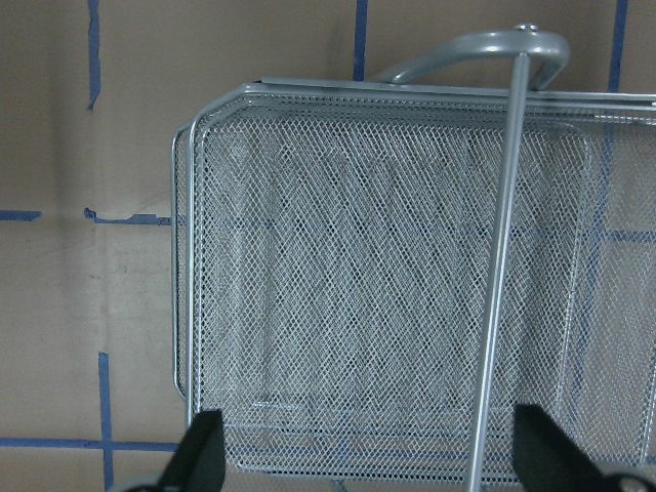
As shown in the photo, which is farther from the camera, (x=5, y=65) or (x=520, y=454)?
(x=5, y=65)

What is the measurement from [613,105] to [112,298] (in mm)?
445

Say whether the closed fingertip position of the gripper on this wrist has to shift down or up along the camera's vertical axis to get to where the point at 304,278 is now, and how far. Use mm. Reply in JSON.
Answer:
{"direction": "up", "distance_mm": 29}

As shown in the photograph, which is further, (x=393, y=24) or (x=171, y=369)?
(x=171, y=369)

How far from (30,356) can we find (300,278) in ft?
0.963

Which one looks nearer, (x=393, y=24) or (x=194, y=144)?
(x=194, y=144)

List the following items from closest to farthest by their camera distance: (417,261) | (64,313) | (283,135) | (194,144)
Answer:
(194,144) < (283,135) < (417,261) < (64,313)

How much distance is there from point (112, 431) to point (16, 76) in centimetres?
35.8

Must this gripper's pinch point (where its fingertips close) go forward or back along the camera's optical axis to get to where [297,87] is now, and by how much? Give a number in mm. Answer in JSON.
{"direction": "forward", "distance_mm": 103}

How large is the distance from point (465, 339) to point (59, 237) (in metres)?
0.398

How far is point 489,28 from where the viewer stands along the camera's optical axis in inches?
17.04

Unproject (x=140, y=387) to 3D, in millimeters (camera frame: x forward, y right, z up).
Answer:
(484, -192, -144)

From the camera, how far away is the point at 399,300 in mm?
427

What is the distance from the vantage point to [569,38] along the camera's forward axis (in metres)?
0.435

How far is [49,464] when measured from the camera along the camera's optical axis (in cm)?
49.7

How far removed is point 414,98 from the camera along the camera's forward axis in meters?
0.264

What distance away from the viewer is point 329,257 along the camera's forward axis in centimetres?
42.1

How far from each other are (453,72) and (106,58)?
1.045 ft

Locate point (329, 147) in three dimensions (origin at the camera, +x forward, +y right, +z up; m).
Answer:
(0.400, -0.001, 0.083)

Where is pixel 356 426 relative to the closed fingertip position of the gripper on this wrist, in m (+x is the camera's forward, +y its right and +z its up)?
(0.280, 0.012, -0.109)

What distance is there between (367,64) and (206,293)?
0.250 metres

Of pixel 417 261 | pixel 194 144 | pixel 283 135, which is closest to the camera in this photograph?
pixel 194 144

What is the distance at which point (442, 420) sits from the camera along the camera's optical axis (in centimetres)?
44.0

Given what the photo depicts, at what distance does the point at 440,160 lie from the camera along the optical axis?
402 mm

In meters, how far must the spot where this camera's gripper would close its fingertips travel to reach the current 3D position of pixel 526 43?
0.156

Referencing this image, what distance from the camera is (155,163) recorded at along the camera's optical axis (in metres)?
0.450

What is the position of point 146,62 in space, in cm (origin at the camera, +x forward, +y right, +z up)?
(43.6, -16.9, 16.9)
